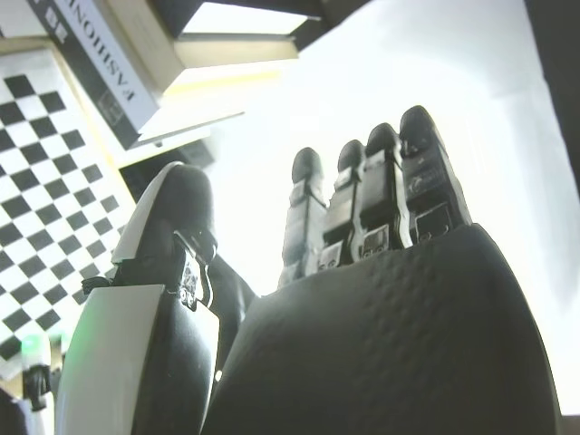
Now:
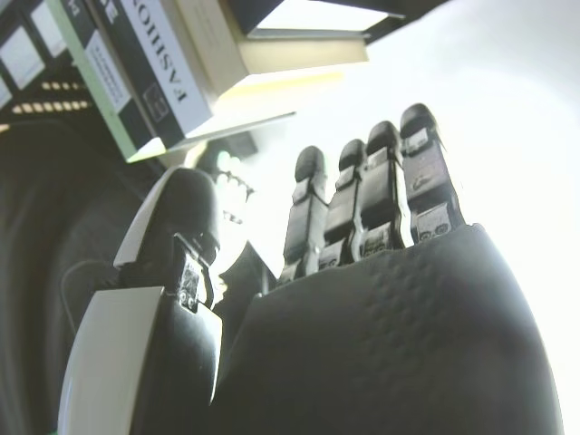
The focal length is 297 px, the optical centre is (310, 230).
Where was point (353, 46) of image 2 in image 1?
[283, 46]
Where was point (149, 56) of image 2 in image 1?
[97, 65]
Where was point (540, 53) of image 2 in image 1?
[450, 40]
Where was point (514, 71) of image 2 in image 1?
[431, 57]
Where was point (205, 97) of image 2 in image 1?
[151, 93]
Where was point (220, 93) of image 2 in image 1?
[164, 89]
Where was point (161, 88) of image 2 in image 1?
[111, 91]
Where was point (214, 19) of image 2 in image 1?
[150, 25]
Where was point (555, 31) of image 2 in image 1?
[458, 19]
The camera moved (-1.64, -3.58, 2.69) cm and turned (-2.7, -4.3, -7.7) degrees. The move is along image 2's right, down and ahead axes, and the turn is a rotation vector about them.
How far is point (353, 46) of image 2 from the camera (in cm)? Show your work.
In image 1: (283, 46)
Lens distortion: small
Corrected for the turn = (283, 46) rotated by (2.7, 4.3, 7.7) degrees = (331, 26)
Parallax in x = 331 - 353 = -22 px
Pixels from centre = 331 - 310 = 21 px
Depth = (focal length * move right - pixels from centre * move ahead) / parallax = (297 * (-1.64) - 21 * 2.69) / (-22) = (-487.08 - 56.49) / (-22) = -543.57 / (-22) = 24.7 cm
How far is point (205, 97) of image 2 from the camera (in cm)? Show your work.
In image 1: (151, 93)
Lens distortion: small
Corrected for the turn = (151, 93) rotated by (2.7, 4.3, 7.7) degrees = (195, 62)
Parallax in y = 62 - 97 = -35 px
Pixels from centre = 62 - 230 = -168 px
Depth = (focal length * move down - pixels from centre * move ahead) / parallax = (297 * (-3.58) - (-168) * 2.69) / (-35) = (-1063.26 - (-451.92)) / (-35) = -611.34 / (-35) = 17.5 cm
